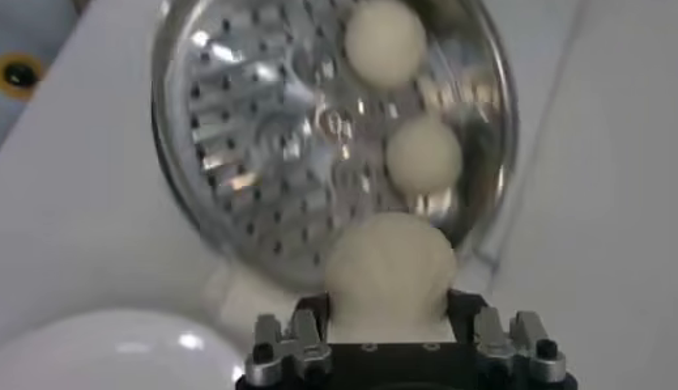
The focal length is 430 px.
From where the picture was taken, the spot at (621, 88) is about 0.572m away.
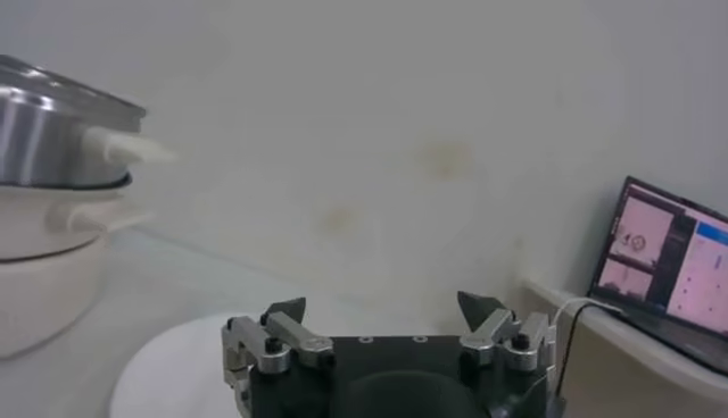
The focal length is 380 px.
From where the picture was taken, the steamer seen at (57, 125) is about 0.261m away.
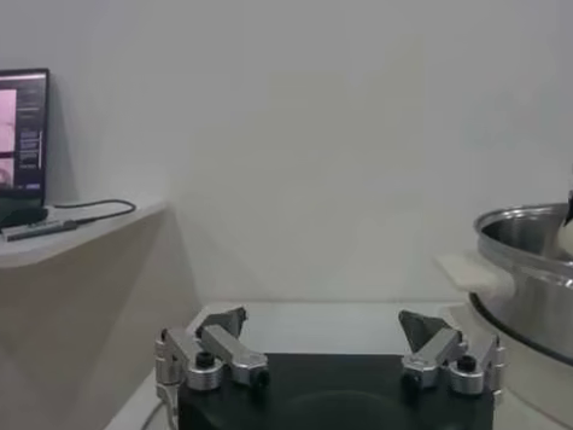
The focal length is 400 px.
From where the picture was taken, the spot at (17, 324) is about 0.844m away.
